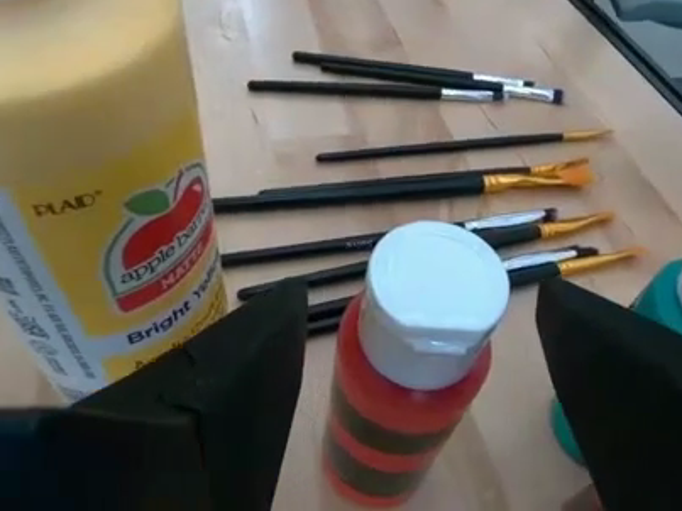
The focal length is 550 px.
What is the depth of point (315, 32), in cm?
33.6
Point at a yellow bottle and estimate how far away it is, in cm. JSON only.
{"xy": [12, 88], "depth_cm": 6.9}
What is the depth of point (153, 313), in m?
0.112
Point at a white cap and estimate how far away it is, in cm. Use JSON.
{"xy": [437, 290], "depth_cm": 9.9}
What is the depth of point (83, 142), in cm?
7.7
